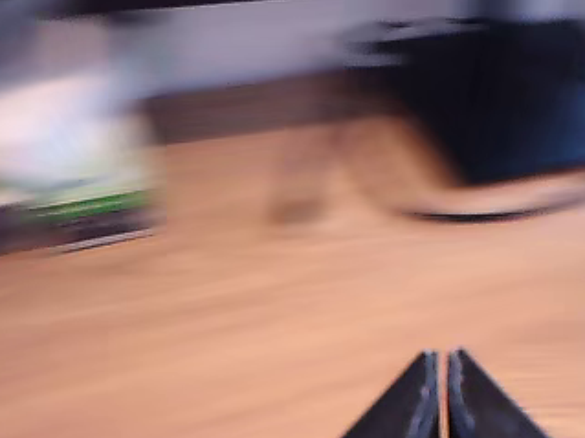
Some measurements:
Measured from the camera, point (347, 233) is 42.9 cm away.
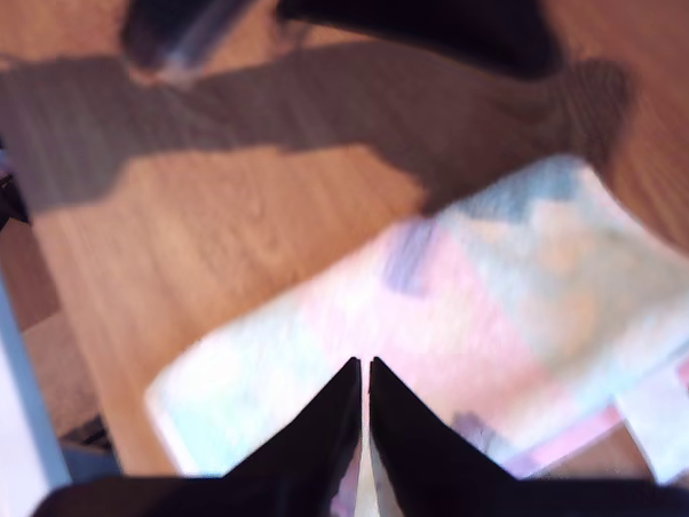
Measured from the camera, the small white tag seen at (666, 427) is 22.1 cm away.
